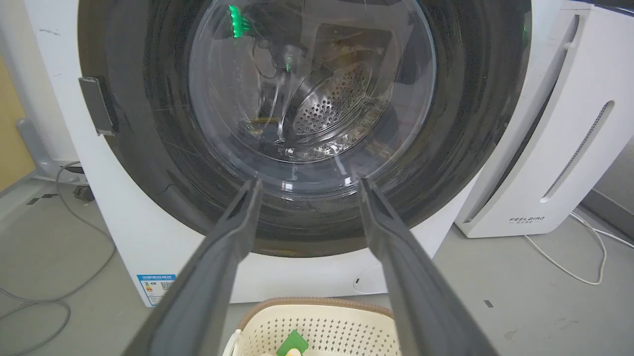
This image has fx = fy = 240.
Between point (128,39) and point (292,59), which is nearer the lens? point (128,39)
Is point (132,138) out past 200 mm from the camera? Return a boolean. true
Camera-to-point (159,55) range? around 250 mm
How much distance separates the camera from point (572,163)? around 649 mm
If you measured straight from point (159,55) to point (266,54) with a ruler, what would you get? around 118 mm
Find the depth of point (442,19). around 259 mm
